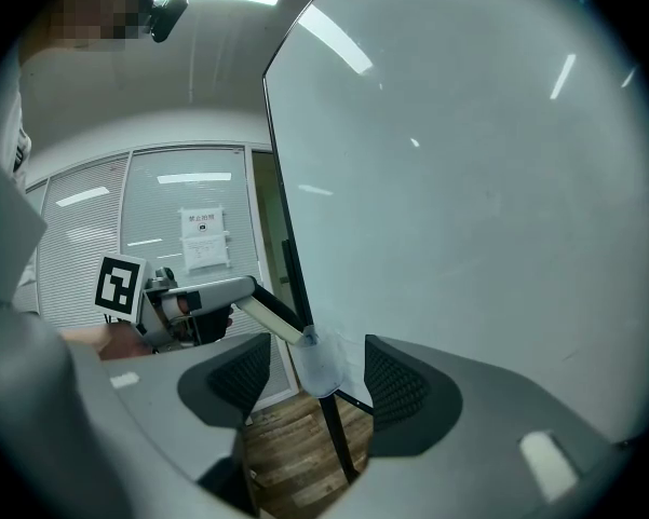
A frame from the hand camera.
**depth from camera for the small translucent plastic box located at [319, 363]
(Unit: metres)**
0.213 m

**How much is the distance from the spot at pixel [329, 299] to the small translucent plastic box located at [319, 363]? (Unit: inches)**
3.8 in

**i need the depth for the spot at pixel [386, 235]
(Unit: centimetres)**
16.4 cm

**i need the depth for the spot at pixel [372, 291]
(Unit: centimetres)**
18.8 cm

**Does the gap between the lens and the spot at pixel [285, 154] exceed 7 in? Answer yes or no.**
Yes

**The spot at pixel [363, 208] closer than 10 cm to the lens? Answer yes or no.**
No

